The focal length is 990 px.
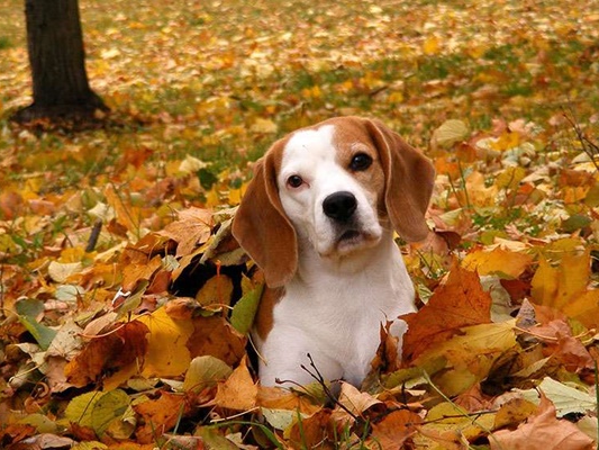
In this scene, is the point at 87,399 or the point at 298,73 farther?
the point at 298,73

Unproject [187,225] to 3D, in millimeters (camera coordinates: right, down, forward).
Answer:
(-436, 2, 3835)

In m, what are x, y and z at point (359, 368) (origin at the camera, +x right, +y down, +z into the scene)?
(0.18, 0.42, 2.91)

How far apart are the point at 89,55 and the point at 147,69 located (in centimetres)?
189

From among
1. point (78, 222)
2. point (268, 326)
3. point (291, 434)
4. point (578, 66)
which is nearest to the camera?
point (291, 434)

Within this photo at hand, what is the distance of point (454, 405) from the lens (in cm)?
249

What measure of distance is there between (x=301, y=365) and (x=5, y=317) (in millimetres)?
1639

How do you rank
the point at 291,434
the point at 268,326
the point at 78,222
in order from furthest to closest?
the point at 78,222, the point at 268,326, the point at 291,434

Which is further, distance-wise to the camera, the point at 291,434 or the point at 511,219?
the point at 511,219

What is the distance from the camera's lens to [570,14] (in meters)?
12.9

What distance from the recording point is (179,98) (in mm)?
11511

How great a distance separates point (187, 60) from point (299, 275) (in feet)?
36.9

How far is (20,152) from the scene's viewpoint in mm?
9254

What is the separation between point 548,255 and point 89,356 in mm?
1771

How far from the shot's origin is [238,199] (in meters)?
5.04

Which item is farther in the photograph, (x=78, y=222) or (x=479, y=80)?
(x=479, y=80)

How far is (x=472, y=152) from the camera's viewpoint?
592 cm

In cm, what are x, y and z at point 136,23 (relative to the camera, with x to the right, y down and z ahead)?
(-282, -349, 1708)

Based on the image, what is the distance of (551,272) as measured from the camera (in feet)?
10.7

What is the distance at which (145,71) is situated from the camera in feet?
44.1

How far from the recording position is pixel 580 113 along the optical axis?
742 centimetres

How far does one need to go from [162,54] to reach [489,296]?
40.5 feet

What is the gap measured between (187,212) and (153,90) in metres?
8.43
